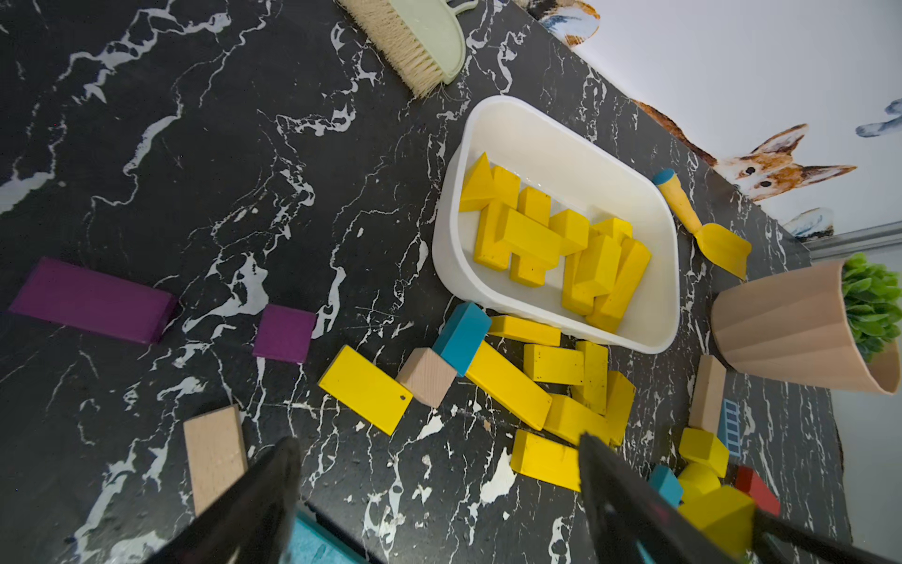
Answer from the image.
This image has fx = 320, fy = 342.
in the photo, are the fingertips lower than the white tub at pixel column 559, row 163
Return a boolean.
true
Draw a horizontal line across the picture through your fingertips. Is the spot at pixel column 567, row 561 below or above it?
below
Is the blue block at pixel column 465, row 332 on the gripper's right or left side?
right
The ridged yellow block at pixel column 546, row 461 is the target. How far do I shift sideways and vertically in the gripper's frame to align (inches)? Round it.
right 3 inches and down 6 inches
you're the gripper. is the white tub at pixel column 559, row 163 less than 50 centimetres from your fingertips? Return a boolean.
true
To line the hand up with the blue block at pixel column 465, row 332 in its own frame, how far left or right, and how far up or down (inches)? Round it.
right 1 inch and down 2 inches
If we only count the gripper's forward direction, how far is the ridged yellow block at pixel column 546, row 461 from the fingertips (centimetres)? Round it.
11 centimetres
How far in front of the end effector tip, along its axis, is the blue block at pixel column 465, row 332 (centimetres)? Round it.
14 centimetres
